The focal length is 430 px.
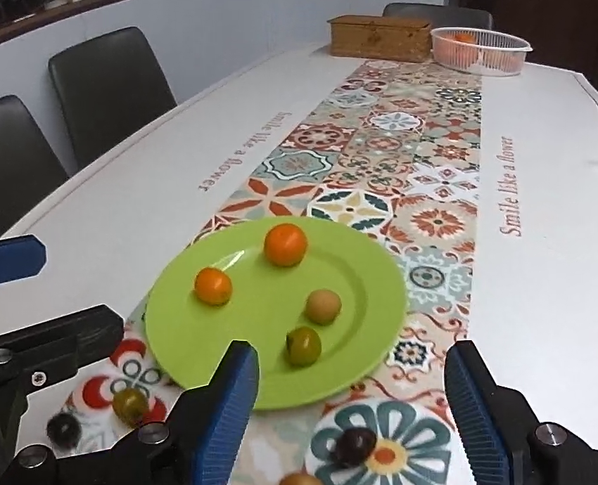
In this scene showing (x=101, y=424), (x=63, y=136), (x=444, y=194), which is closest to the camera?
(x=101, y=424)

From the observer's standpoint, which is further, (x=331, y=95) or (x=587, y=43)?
(x=587, y=43)

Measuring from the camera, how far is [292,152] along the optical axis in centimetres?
62.3

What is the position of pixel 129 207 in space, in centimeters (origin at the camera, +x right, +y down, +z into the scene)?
(-22.7, -4.6, 54.5)

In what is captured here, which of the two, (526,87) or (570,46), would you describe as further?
(570,46)

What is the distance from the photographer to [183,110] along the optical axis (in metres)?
0.83

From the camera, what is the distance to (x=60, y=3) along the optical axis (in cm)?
123.9

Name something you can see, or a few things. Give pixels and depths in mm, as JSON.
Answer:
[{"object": "dark plum", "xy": [355, 443], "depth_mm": 249}]

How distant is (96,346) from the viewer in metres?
0.13

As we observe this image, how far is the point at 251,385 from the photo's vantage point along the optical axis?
4.66 inches

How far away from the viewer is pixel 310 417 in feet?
0.95

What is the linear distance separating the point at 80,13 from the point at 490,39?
3.901 feet

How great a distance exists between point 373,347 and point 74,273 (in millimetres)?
338

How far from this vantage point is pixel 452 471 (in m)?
0.24

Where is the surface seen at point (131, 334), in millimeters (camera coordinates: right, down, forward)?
(-153, 83, 366)

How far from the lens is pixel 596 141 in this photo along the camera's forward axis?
616mm

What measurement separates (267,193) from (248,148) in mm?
142

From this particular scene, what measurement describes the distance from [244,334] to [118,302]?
143mm
